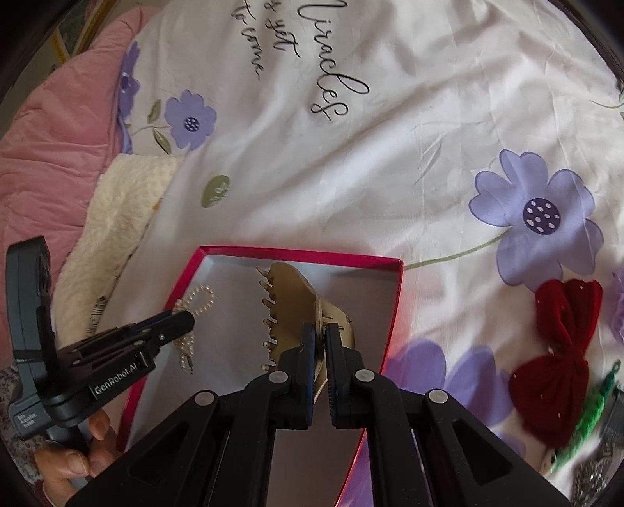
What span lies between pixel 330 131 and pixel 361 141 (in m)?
0.051

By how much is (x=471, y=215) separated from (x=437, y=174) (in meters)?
0.052

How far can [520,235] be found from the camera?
15.5 cm

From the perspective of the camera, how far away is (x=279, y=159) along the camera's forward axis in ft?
0.904

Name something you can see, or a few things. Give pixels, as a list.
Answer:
- red velvet bow (561, 350)
- dark comb (613, 422)

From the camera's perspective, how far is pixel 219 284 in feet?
0.772

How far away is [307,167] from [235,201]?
4.03 inches

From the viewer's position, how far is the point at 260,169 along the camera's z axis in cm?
28.5

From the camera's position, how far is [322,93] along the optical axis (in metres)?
0.248

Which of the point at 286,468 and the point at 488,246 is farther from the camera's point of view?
the point at 488,246

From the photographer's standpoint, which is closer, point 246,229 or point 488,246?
point 488,246

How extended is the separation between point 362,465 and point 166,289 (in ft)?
0.933

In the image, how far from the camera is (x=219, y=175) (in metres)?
0.319

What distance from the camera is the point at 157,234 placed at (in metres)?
0.316

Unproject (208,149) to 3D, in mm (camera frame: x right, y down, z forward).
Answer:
(-191, -208, 353)

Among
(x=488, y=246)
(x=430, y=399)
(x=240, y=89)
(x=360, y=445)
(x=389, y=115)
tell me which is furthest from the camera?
(x=240, y=89)

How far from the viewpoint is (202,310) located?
0.679 ft

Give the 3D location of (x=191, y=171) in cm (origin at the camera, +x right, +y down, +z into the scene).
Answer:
(-22.3, -17.1, 36.1)
